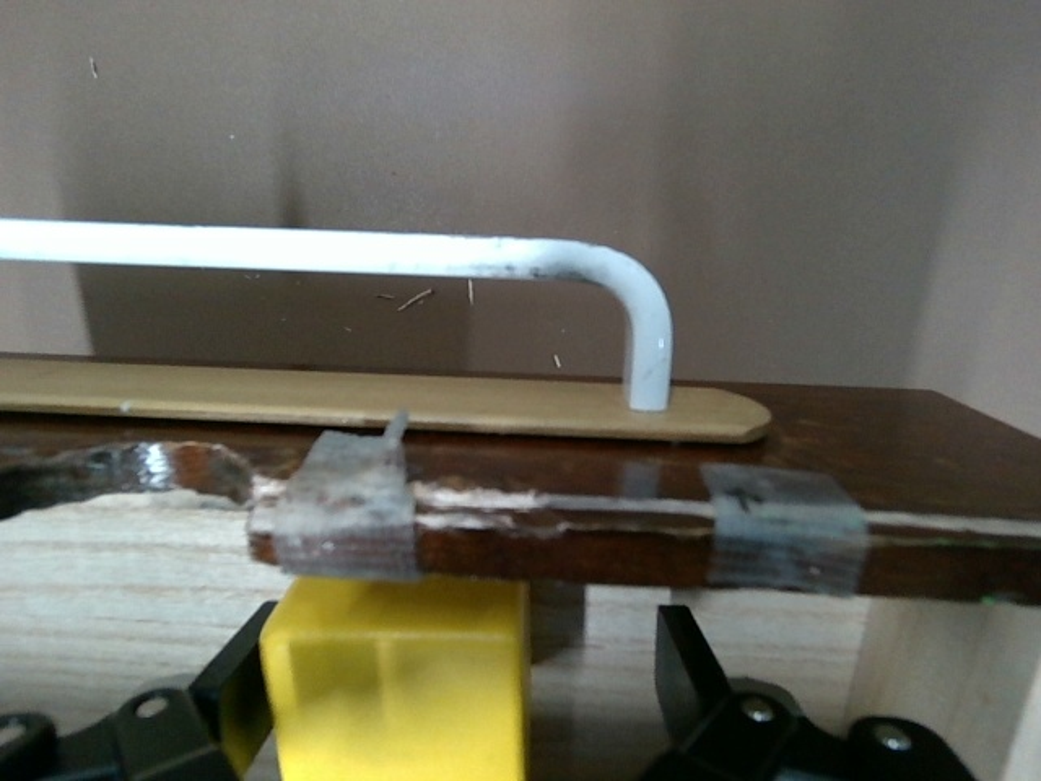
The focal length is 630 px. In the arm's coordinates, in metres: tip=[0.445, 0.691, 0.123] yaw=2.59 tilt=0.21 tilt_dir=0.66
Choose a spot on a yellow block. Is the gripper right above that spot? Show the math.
Yellow block: at (396, 679)
Going straight down, the gripper lands at: (483, 622)
Gap right in the picture ≈ -0.011 m
Gap up in the picture ≈ 0.019 m (measured in the arm's xy plane; from this camera angle, the point appears below the landing spot)
Picture right, in the arm's axes = (cos(yaw), sin(yaw)) = (cos(2.59), sin(2.59)) = (-0.852, 0.524)
Picture up, in the arm's axes = (-sin(yaw), cos(yaw)) = (-0.524, -0.852)
Move = gap right × picture right + gap up × picture up = -0.011 × (-0.852, 0.524) + 0.019 × (-0.524, -0.852) = (-0.001, -0.022) m
Target = tip + move = (0.445, 0.691) + (-0.001, -0.022) = (0.444, 0.669) m
Length of the move = √((-0.001)² + (-0.022)²) = 0.022 m
Lined up (within 0.02 m)? 0.022 ≥ 0.02, so no
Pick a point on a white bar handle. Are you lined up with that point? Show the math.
White bar handle: at (26, 239)
Going straight down, the gripper lands at: (483, 622)
Gap right in the picture ≈ -0.076 m
Gap up in the picture ≈ 0.100 m
Picture right, in the arm's axes = (cos(yaw), sin(yaw)) = (cos(2.59), sin(2.59)) = (-0.852, 0.524)
Picture up, in the arm's axes = (-sin(yaw), cos(yaw)) = (-0.524, -0.852)
Move = gap right × picture right + gap up × picture up = -0.076 × (-0.852, 0.524) + 0.100 × (-0.524, -0.852) = (0.012, -0.125) m
Target = tip + move = (0.445, 0.691) + (0.012, -0.125) = (0.457, 0.566) m
Length of the move = √(0.012² + (-0.125)²) = 0.126 m
Lined up (within 0.02 m)? 0.126 ≥ 0.02, so no
